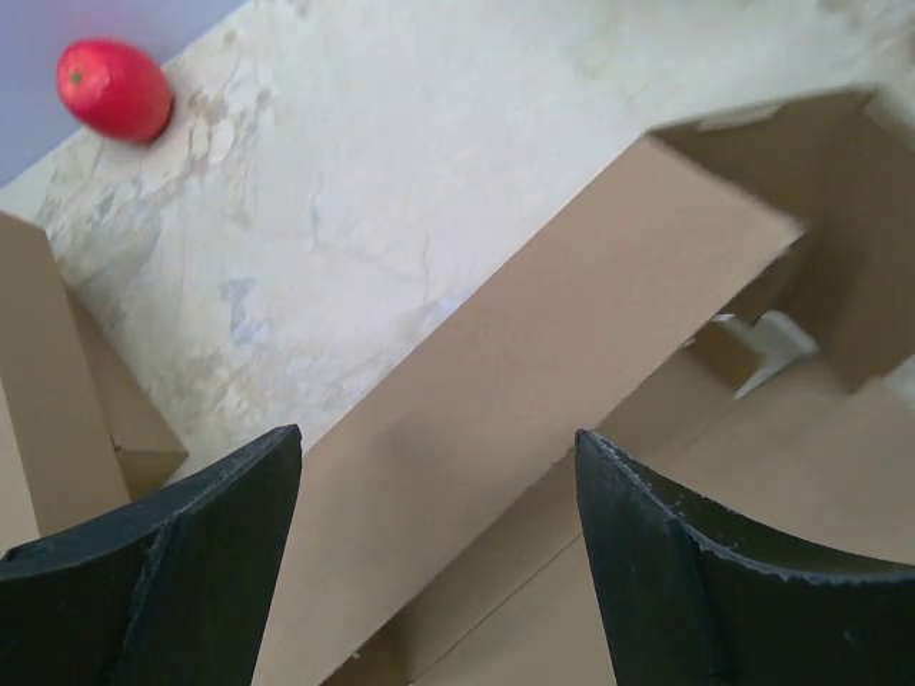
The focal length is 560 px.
**Question:** In the photo, does the brown box at x=72, y=396 appear to the left of the hand? Yes or no?
**Answer:** Yes

**Question:** left or right of the jaws: the red ball
**Answer:** Easy: left.

**Question:** Along the approach direction, how far is the brown box at x=72, y=396 past the fingertips?
**Answer:** 4.8 inches more.

**Question:** Compute the distance along the gripper's forward axis from the finger tips to the red ball.
**Answer:** 14.0 inches from the fingertips.

